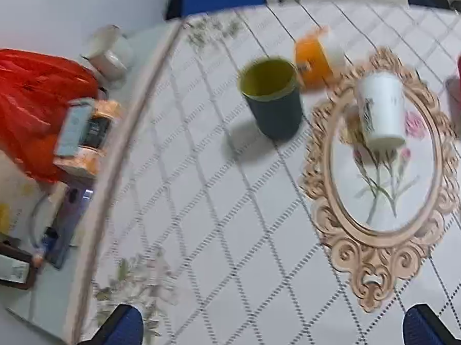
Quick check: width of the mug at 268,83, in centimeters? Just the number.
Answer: 6.6
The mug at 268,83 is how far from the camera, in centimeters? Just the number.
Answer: 38.5
